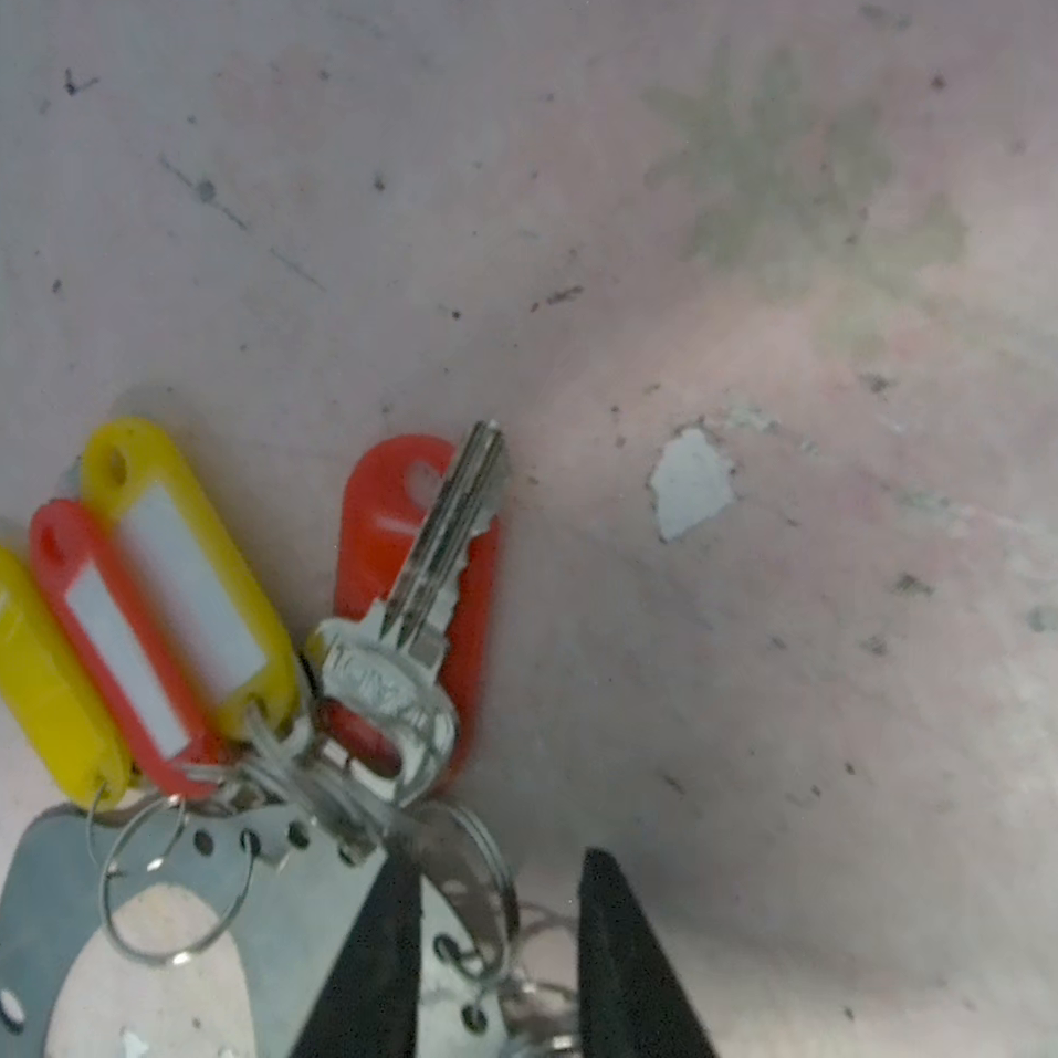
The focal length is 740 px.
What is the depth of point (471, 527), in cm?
9.5
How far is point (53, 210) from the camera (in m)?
0.11
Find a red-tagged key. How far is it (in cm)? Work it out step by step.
Pixel: (116, 636)
Endpoints: (44, 505), (206, 795)
Size in pixels = sqrt((206 - 44)^2 + (795 - 505)^2) = 332 px
Actual size ≈ 4.9 cm
Distance from the camera = focal length * actual size / size in pixels = 740 * 4.9 / 332 = 10.9 cm
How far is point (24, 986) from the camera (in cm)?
14.9
